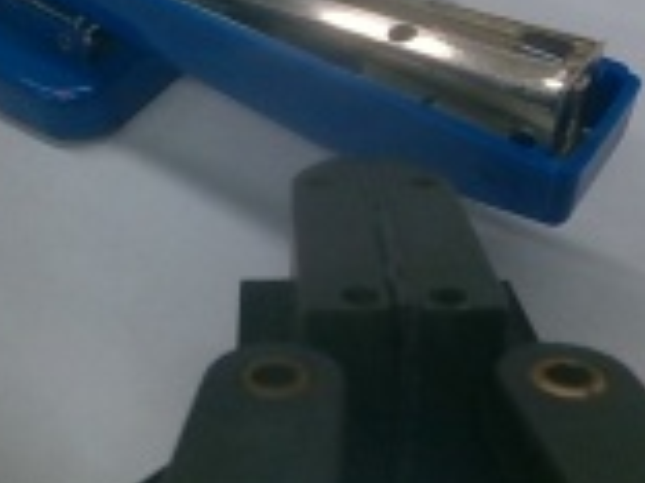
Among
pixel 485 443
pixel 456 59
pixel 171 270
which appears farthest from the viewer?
pixel 171 270

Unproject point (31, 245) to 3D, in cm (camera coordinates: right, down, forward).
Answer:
(-4.9, 0.1, 14.9)

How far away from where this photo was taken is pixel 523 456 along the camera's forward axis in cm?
6.3

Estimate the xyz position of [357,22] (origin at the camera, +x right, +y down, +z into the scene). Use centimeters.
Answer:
(0.5, -3.2, 12.8)

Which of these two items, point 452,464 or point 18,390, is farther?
point 18,390

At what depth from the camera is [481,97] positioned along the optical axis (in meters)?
0.12

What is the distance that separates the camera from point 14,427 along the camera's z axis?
0.13 m

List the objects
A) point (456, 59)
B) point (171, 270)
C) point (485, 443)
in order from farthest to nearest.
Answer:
point (171, 270) > point (456, 59) > point (485, 443)

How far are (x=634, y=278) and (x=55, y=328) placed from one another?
9.1 cm

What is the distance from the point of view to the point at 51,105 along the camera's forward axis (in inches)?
6.23

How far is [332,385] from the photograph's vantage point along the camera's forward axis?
0.217ft

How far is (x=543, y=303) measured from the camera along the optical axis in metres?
0.14

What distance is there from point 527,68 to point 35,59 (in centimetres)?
9.2

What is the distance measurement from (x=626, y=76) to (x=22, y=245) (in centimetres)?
9.8

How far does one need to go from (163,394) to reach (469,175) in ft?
0.18

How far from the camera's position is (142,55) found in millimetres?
163

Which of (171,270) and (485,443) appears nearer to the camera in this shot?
(485,443)

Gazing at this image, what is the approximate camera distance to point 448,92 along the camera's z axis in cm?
12.1

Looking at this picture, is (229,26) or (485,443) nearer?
(485,443)

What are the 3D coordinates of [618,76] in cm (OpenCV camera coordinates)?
(4.0, -2.3, 12.2)

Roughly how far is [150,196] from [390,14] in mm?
54

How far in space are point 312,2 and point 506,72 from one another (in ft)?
0.11

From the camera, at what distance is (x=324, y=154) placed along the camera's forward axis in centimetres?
16.1
